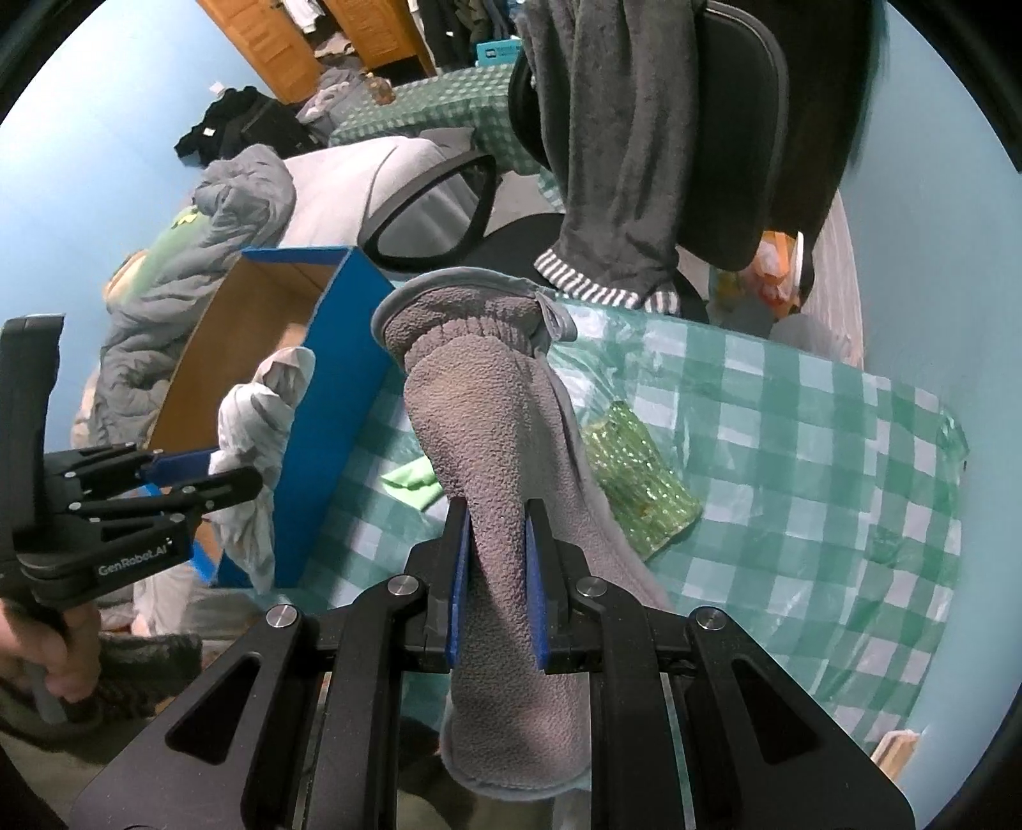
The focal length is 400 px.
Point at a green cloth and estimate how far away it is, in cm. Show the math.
Location: (413, 482)
Endpoints: (402, 465), (423, 510)
Apparent size = sqrt((423 - 402)^2 + (510 - 465)^2) = 50 px
Actual size ≈ 4.2 cm
Depth = focal length * actual size / apparent size = 400 * 4.2 / 50 = 33.6 cm
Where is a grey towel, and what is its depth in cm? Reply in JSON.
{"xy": [605, 131], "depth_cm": 42.0}
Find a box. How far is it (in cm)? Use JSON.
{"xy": [257, 309], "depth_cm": 42.1}
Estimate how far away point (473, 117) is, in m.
1.19
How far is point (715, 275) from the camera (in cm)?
72.6
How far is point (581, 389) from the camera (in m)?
0.30
